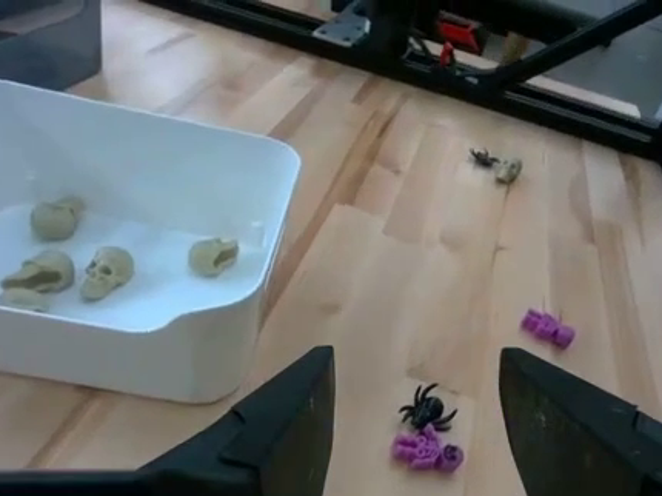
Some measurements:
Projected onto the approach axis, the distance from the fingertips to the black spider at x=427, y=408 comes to 13.3 cm.
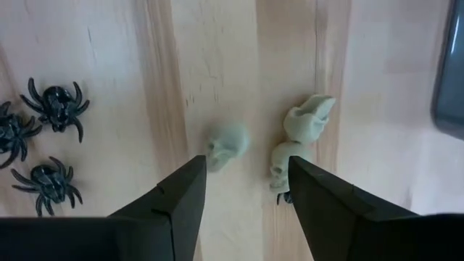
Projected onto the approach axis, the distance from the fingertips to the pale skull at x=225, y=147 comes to 2.3 cm.
